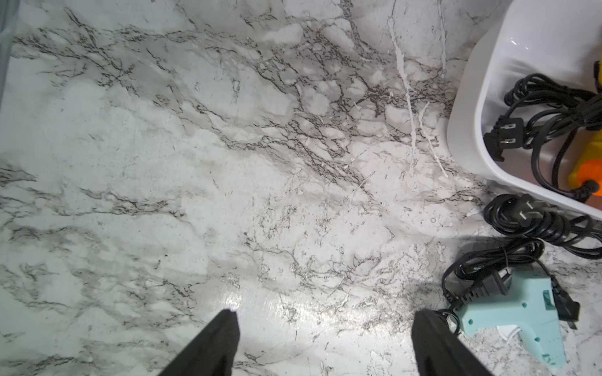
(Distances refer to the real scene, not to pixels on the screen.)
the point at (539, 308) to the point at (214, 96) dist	0.385 m
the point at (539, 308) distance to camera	0.230 m
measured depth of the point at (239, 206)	0.253 m
